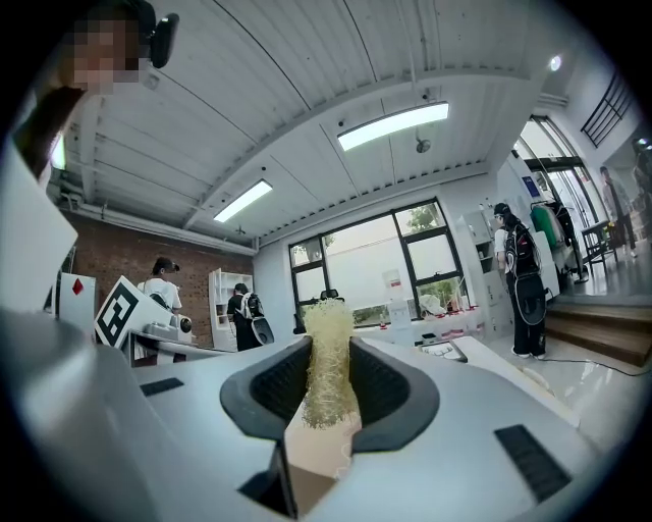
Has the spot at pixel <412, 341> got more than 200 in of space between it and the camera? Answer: no
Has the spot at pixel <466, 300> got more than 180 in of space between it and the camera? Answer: no
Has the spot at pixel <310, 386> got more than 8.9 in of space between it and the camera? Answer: no
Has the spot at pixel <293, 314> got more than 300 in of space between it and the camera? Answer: no
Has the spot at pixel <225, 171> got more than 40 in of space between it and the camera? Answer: yes
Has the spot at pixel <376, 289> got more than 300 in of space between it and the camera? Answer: no
